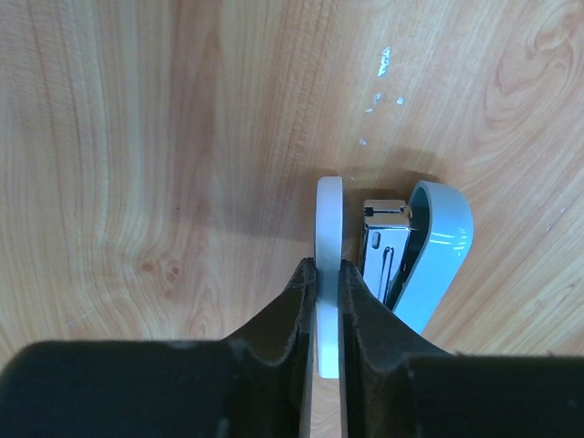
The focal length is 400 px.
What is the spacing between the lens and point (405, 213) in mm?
130

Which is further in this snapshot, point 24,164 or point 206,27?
point 24,164

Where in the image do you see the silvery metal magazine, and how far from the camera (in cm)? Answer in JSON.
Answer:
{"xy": [385, 247], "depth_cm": 13.1}

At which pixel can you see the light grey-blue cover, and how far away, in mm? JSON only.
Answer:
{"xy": [439, 247], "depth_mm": 121}

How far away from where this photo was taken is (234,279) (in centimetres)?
17.9

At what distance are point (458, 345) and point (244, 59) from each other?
0.191m

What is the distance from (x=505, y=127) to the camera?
127mm

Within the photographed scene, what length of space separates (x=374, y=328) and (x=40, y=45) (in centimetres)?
11.6

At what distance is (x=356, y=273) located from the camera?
0.126m

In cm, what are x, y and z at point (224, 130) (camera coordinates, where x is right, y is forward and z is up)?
(-2.1, 13.1, 2.9)

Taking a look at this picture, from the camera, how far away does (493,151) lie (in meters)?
0.133

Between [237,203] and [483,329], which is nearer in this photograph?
[237,203]

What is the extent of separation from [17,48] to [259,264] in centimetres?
10.7

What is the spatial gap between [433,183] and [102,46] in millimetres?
109

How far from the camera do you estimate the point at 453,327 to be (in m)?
0.205

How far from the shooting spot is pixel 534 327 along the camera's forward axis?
205mm

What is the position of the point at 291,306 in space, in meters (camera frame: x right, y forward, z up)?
(0.000, 0.098, -0.022)

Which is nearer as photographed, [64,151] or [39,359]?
[39,359]

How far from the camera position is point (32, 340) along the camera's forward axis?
210mm
